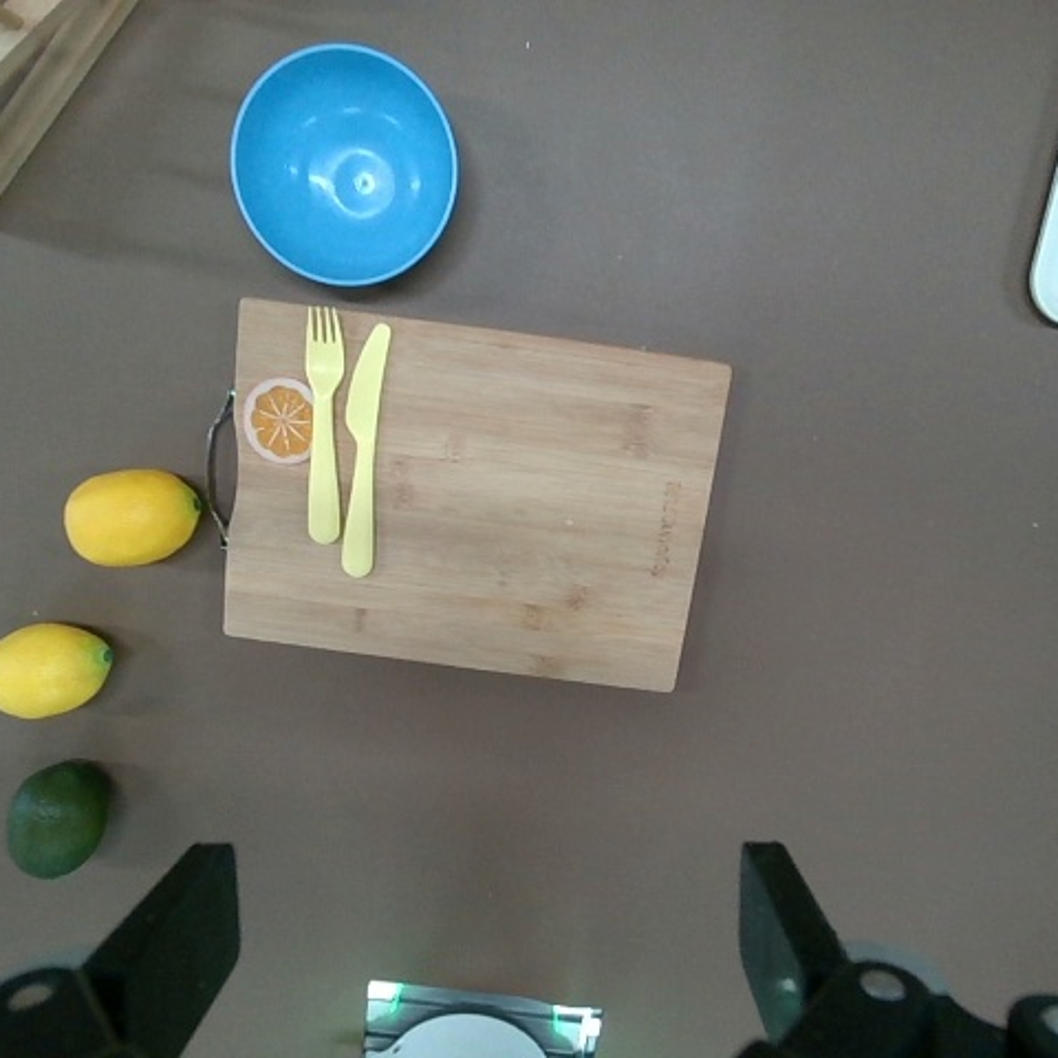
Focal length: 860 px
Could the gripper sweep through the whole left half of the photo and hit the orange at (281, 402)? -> yes
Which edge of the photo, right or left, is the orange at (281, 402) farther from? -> right
